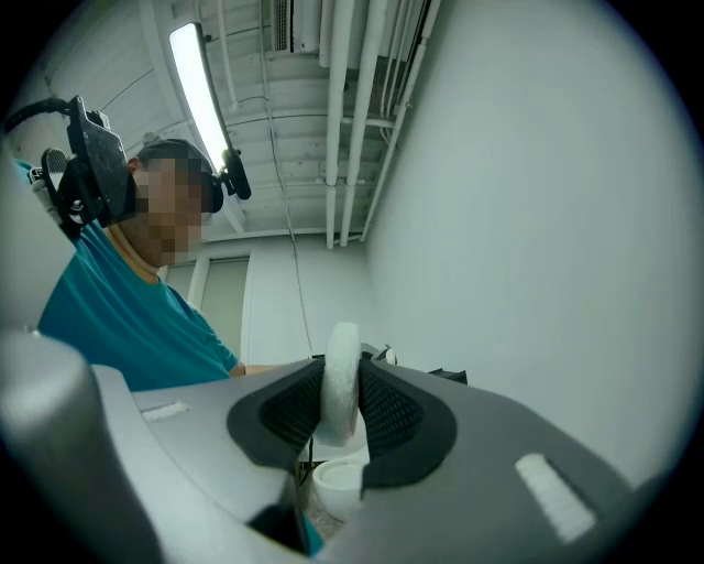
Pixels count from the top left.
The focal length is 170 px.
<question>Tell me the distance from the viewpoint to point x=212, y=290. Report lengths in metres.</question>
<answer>1.977 m.</answer>
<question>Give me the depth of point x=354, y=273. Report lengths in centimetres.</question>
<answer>209.2 cm.</answer>
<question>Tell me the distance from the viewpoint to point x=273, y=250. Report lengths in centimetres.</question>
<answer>214.5 cm.</answer>
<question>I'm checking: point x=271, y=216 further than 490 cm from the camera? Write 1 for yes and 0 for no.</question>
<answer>0</answer>
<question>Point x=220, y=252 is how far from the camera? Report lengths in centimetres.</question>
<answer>204.6 cm.</answer>
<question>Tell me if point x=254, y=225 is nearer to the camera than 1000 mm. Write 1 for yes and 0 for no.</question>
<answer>0</answer>
